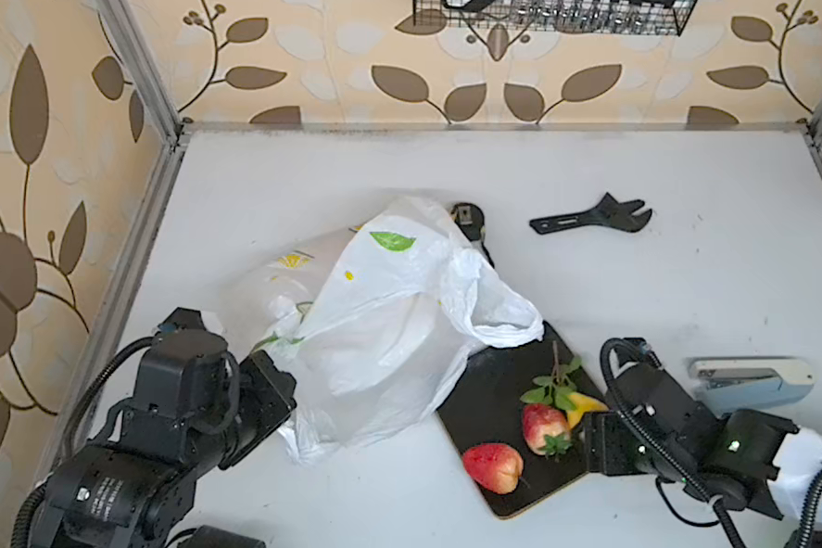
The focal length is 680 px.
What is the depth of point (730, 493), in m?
0.58
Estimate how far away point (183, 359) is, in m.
0.50
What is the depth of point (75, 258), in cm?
99.5
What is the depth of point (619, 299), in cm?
108.4
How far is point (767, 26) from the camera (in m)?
1.10
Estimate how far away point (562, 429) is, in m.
0.83
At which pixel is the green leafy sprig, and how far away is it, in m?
(557, 388), 0.858 m
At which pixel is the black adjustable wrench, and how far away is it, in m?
(629, 216), 1.095 m
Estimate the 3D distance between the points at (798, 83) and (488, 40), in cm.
55.2
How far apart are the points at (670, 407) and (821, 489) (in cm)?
13.8
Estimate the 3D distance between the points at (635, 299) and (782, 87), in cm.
47.4
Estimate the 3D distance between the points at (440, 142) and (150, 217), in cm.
51.5
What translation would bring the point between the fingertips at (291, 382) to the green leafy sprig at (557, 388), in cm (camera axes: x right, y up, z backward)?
30.3, -4.3, -13.3
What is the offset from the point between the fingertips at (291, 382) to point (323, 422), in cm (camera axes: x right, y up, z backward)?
2.4, -6.0, -5.4
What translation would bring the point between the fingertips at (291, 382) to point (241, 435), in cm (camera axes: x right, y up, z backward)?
-1.1, -0.9, 13.5
